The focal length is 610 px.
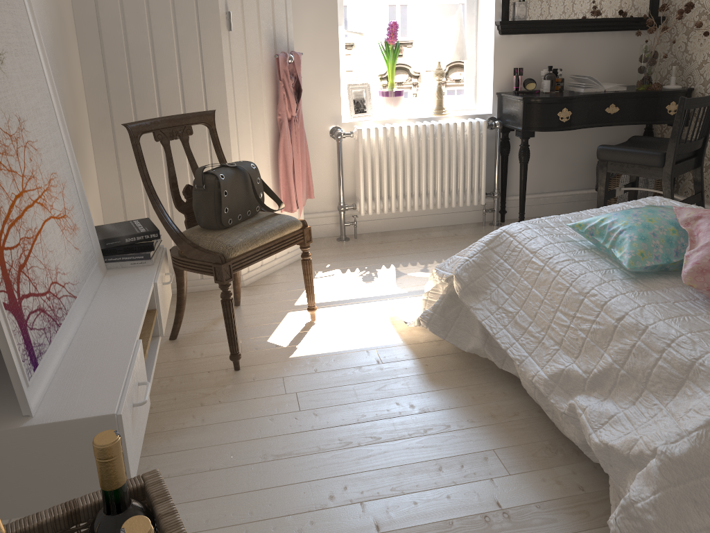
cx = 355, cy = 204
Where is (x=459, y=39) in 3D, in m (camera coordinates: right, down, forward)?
(0.61, -0.97, 3.59)

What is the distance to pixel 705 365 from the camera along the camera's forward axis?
1283 millimetres

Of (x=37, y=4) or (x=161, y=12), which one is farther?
(x=161, y=12)

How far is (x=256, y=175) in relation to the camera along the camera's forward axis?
248cm

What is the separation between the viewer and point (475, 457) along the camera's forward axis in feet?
5.76

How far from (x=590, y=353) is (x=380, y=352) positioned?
0.94 metres

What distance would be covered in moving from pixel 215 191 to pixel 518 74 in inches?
89.1

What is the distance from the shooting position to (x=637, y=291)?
1.62 meters

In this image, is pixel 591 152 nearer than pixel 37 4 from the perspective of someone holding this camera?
No

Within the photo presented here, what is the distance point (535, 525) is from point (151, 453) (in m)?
1.10

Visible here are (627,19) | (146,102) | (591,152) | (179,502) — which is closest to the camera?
(179,502)

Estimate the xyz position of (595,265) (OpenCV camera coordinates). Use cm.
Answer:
(71, 18, 181)

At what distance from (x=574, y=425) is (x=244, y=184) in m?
1.44

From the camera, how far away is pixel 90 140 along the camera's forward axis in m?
2.72

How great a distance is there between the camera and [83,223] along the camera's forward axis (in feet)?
6.32

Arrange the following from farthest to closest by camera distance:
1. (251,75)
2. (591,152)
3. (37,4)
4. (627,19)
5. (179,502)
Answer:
(591,152)
(627,19)
(251,75)
(37,4)
(179,502)

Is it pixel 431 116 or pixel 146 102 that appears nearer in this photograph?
pixel 146 102

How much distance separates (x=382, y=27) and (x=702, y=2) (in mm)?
1851

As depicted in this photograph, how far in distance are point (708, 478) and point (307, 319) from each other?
1.76 meters

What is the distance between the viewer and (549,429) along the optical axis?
6.14 ft

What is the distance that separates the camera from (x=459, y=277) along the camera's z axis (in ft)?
7.13

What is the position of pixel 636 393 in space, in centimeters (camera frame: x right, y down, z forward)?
(66, 44, 143)

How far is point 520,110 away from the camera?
3491mm
